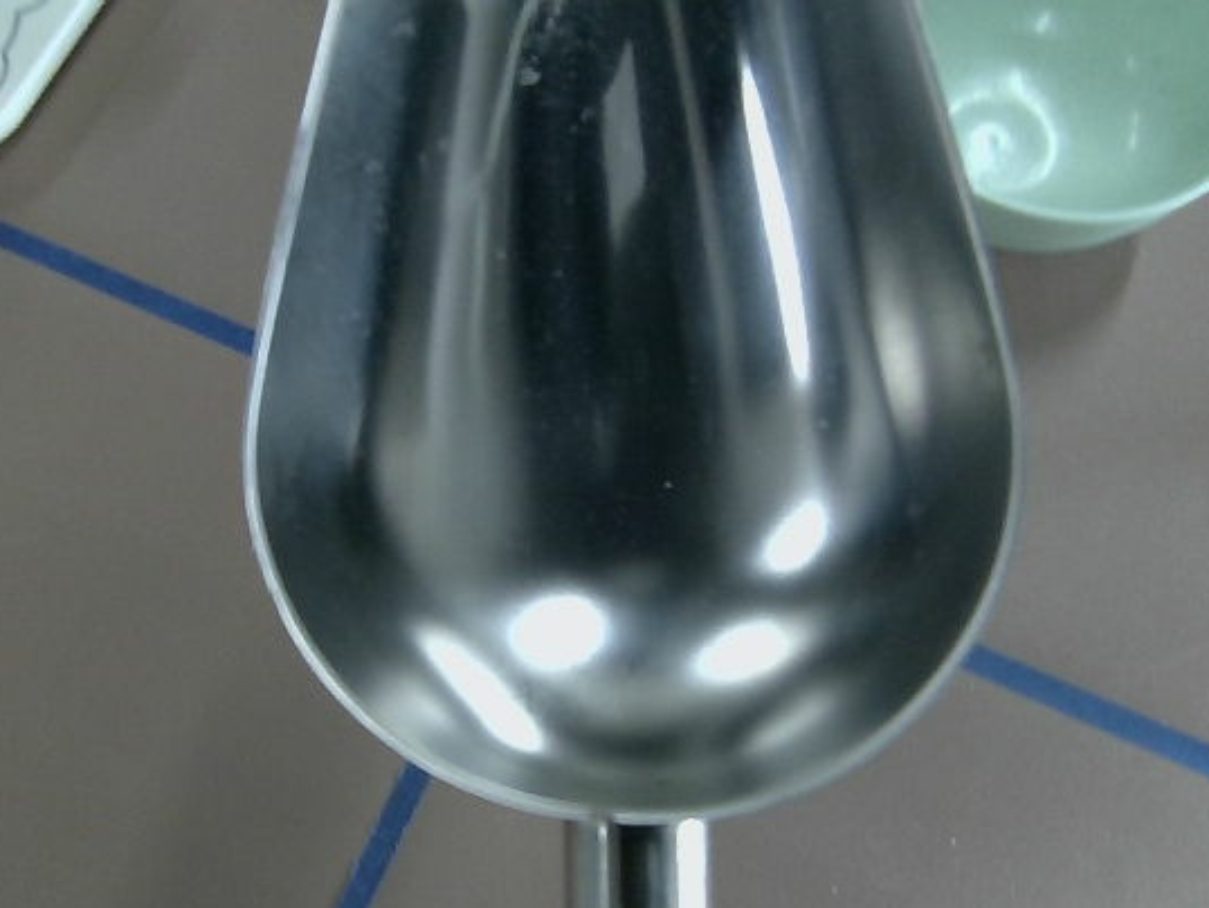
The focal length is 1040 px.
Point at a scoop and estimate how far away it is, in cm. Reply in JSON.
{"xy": [634, 428], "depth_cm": 15.7}
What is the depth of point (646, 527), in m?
0.156
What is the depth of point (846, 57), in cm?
16.3
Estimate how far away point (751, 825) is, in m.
0.330
